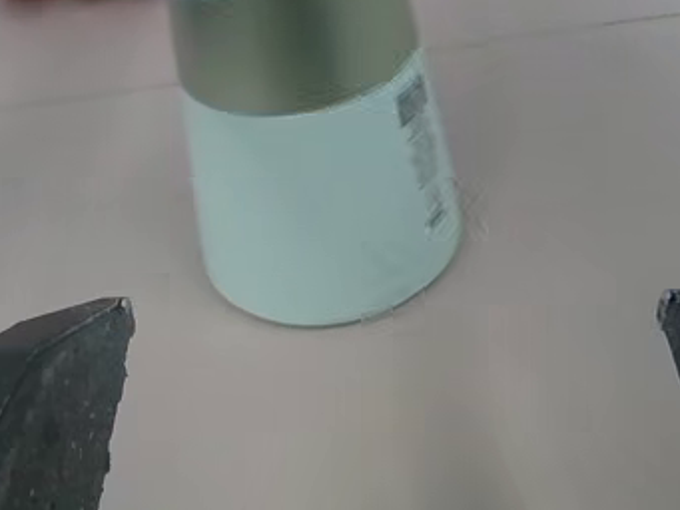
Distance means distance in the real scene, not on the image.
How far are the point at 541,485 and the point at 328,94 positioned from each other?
10.4 cm

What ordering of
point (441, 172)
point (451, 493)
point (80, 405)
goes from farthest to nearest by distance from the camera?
point (441, 172) → point (451, 493) → point (80, 405)

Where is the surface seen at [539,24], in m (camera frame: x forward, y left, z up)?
(0.335, -0.085, 0.098)

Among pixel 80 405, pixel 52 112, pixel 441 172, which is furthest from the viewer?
pixel 52 112

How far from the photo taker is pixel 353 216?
209 mm

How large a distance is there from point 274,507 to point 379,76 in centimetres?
10.6

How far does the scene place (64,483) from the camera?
7.7cm

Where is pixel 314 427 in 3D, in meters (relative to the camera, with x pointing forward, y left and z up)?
(0.193, 0.006, -0.043)

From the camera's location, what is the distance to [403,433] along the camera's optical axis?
18.9cm

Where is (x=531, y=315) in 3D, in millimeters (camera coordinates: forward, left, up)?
(212, -52, -17)

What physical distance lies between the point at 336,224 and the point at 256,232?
0.071ft

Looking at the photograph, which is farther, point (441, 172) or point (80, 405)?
point (441, 172)

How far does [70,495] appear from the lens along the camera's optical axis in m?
0.078

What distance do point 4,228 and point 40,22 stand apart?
0.556 ft

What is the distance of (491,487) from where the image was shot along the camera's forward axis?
17.5 centimetres

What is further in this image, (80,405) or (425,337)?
(425,337)

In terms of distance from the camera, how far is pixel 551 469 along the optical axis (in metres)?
0.176

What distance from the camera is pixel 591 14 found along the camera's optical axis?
33.7cm

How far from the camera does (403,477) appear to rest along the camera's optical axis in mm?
180

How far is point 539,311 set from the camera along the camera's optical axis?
21.3 centimetres

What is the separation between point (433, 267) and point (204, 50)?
3.45 inches

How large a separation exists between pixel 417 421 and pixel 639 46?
20.0 cm

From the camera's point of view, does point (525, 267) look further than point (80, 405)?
Yes
